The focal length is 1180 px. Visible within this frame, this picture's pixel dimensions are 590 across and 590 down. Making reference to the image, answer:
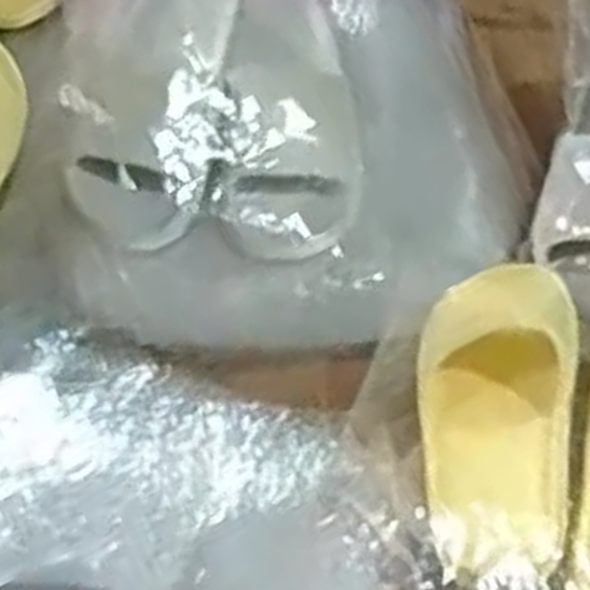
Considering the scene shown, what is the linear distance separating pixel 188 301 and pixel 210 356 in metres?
0.04

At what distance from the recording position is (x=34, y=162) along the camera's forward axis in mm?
854

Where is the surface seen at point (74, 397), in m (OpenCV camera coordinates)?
(-0.148, 0.069, 0.785)

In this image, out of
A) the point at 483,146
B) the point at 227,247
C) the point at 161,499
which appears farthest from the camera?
the point at 483,146

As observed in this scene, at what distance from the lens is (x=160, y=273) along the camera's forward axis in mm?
825

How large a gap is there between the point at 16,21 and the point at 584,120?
46.8cm

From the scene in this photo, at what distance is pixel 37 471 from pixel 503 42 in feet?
1.83

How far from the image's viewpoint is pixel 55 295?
2.676 feet

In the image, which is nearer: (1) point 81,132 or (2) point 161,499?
(2) point 161,499

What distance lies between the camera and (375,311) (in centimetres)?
84.2

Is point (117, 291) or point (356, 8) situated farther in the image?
point (356, 8)

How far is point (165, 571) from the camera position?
72.7 centimetres

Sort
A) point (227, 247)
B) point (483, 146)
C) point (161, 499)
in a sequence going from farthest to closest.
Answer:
point (483, 146) > point (227, 247) > point (161, 499)

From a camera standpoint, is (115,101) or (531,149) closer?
(115,101)

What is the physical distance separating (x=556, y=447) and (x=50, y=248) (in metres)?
0.37

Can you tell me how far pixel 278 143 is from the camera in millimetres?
848

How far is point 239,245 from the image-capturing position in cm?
83.9

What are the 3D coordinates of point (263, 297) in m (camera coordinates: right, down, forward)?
(-0.023, 0.002, 0.833)

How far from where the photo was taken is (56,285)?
2.689ft

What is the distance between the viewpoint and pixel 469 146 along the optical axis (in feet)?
3.08

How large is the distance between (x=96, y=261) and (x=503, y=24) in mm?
446

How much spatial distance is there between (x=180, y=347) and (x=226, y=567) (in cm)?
15.9

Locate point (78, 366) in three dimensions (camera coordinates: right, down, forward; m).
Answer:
(-0.148, 0.049, 0.801)
